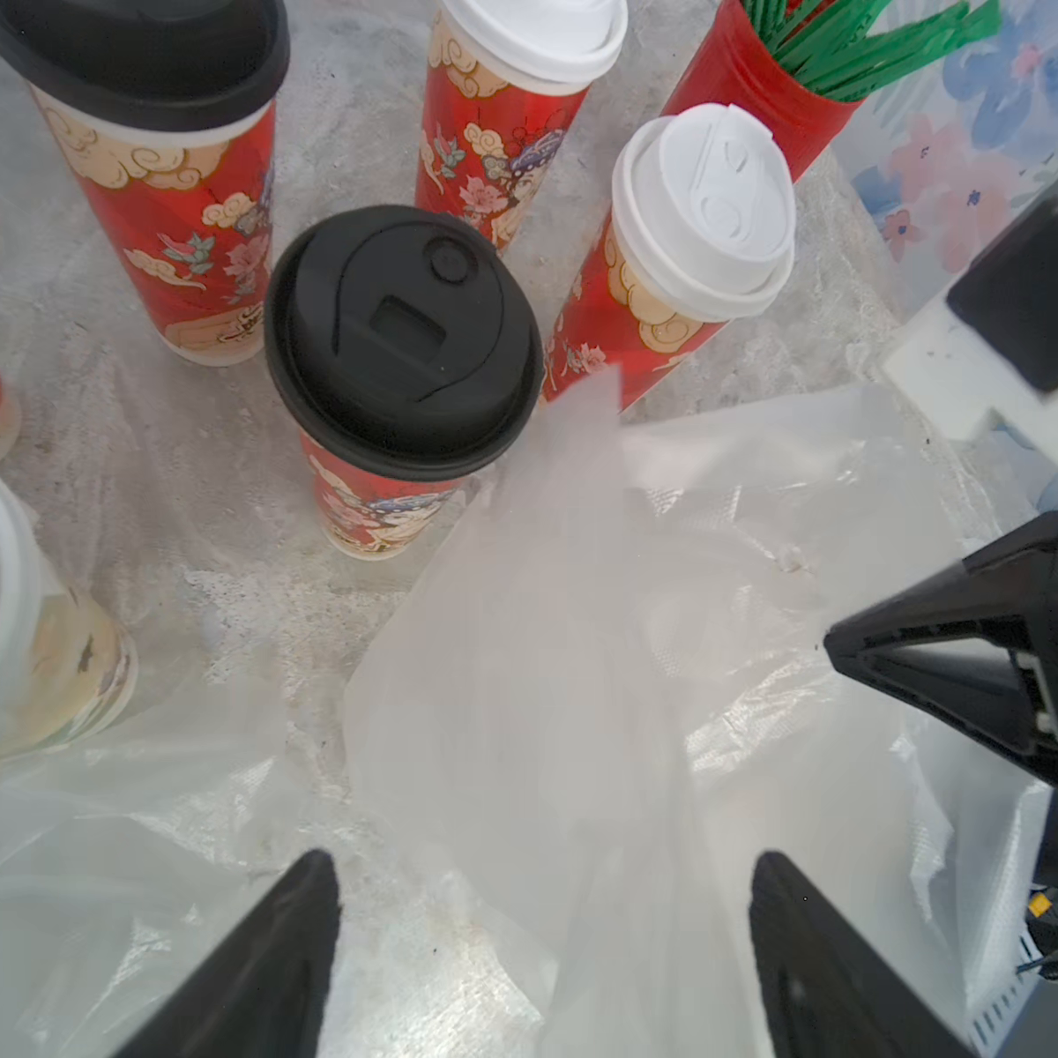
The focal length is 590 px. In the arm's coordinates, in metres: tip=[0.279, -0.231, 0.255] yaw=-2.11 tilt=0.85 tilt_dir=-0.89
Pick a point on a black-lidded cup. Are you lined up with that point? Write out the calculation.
Black-lidded cup: pixel (405, 350)
Spot straight below the gripper: (388, 785)
Offset right in the image ≈ -0.025 m, after correcting for the viewing angle (in raw pixels, the point is right of the landing spot)
Offset up in the image ≈ 0.124 m
Image right, in the arm's axes = (cos(yaw), sin(yaw)) = (cos(-2.11), sin(-2.11)) = (-0.513, -0.858)
Image up, in the arm's axes = (-sin(yaw), cos(yaw)) = (0.858, -0.513)
Move = offset right × image right + offset up × image up = -0.025 × (-0.513, -0.858) + 0.124 × (0.858, -0.513) = (0.119, -0.042) m
Goal = tip + move = (0.279, -0.231) + (0.119, -0.042) = (0.398, -0.273) m
Length of the move = √(0.119² + (-0.042)²) = 0.126 m
Lined up (within 0.02 m)? 0.126 ≥ 0.02, so no
